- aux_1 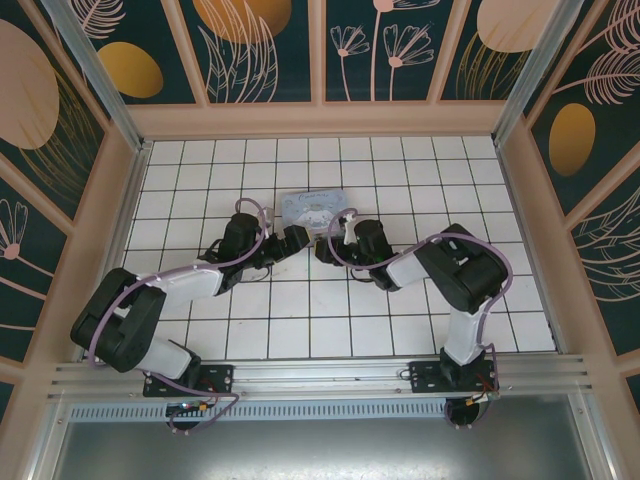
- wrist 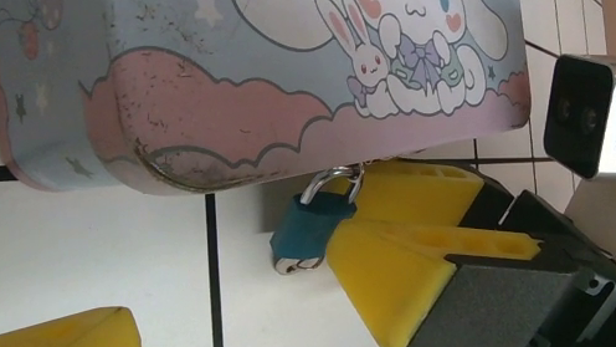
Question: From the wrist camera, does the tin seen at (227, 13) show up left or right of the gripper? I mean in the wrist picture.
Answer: left

